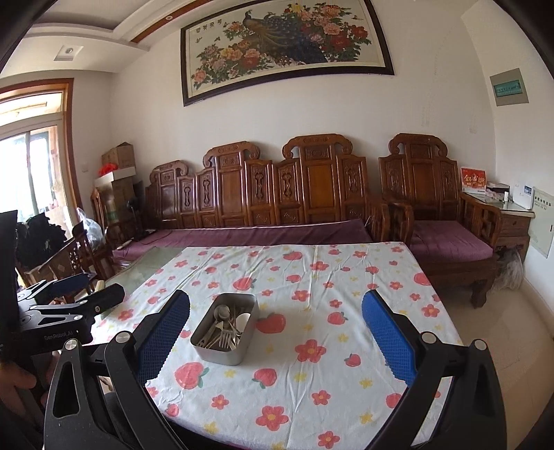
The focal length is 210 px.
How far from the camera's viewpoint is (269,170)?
5.188 feet

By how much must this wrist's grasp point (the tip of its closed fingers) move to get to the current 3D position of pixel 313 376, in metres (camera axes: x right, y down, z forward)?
(0.076, 0.254, 0.229)

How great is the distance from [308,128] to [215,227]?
1.096 meters

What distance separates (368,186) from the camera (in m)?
1.417

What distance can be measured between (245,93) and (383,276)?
5.369 feet

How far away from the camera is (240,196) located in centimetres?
167.4

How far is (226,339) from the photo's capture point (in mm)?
447

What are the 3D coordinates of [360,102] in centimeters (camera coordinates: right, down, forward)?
(63.0, -97.3, 128.1)

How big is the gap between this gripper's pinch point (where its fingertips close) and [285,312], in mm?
469

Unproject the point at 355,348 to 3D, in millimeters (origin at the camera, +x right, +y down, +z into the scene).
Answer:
(179, 258, 408)

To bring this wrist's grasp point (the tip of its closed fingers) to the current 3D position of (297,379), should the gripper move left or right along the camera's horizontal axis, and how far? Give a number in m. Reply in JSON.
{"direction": "right", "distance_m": 0.042}

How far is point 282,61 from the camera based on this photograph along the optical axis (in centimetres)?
126.9

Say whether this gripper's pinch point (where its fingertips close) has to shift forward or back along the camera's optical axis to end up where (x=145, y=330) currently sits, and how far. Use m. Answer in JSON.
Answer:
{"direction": "back", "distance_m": 0.052}

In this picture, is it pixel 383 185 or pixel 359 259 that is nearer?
pixel 359 259

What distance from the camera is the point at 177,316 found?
3.97 inches

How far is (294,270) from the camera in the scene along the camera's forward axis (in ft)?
2.525

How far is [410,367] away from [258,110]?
177.1 cm

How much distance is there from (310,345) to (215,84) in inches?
76.18

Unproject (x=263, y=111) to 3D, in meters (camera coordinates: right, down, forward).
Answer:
(-0.096, -0.960, 1.483)

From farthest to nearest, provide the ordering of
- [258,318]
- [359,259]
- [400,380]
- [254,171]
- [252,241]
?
1. [254,171]
2. [252,241]
3. [359,259]
4. [258,318]
5. [400,380]

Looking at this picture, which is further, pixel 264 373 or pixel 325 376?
pixel 264 373

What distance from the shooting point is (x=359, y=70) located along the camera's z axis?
116.2cm

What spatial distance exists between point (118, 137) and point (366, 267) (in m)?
2.851

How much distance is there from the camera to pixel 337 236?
1.250 m

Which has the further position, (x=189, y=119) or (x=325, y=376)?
(x=189, y=119)

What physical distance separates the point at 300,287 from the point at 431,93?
1.768 meters

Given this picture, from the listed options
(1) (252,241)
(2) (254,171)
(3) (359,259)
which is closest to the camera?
(3) (359,259)
